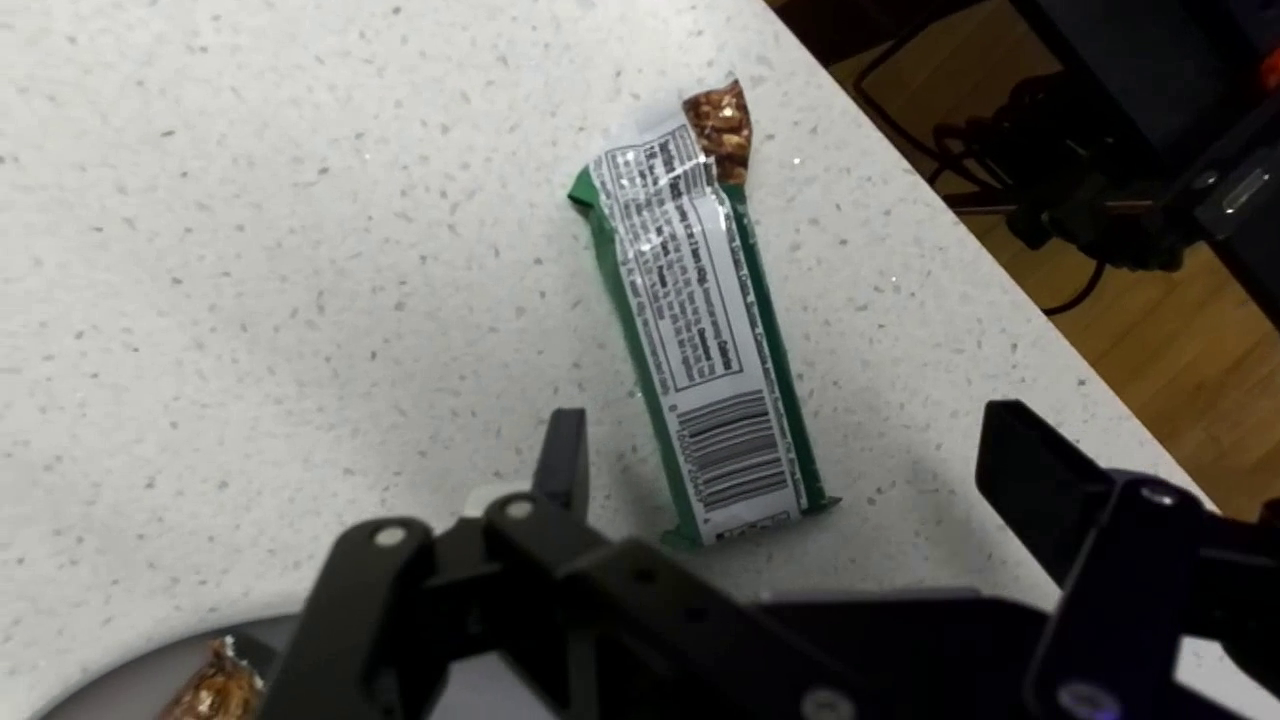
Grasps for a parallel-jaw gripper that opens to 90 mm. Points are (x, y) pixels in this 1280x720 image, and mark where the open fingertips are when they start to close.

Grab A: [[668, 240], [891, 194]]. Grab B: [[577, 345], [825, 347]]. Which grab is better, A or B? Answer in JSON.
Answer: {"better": "B", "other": "finger_hits_object"}

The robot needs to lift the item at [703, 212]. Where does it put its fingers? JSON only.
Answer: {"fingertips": [[592, 359], [807, 302]]}

